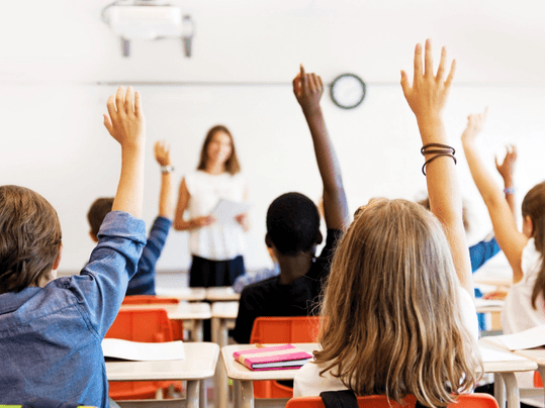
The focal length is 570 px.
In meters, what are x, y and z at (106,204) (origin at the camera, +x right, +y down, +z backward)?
(-0.79, 0.00, -2.79)

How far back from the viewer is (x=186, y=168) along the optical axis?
4.93m

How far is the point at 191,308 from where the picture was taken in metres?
2.54

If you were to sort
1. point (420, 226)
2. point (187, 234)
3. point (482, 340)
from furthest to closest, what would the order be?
1. point (187, 234)
2. point (482, 340)
3. point (420, 226)

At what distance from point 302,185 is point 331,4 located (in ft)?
5.21

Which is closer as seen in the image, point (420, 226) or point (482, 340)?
point (420, 226)

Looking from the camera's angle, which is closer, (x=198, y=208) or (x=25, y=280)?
(x=25, y=280)

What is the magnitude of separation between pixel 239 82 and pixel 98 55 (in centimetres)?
123

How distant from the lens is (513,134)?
5.06 meters

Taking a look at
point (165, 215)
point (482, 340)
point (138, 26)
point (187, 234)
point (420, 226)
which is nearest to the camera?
point (420, 226)

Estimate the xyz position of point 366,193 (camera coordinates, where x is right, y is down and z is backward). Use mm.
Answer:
(837, -94, -5078)

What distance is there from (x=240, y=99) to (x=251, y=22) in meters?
0.70

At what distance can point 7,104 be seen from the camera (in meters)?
4.96

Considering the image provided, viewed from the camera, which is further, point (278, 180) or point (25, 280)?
point (278, 180)

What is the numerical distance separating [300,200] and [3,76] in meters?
3.96

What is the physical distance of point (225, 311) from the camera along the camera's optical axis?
2493 millimetres

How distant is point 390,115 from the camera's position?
507 cm

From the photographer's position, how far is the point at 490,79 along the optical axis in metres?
5.10

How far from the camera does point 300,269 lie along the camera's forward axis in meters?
2.02

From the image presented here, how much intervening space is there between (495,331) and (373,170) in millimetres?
1971

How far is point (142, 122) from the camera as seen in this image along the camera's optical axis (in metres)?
1.36

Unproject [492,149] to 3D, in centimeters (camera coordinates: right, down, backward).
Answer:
(198, -49, -507)

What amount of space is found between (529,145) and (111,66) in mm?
3735
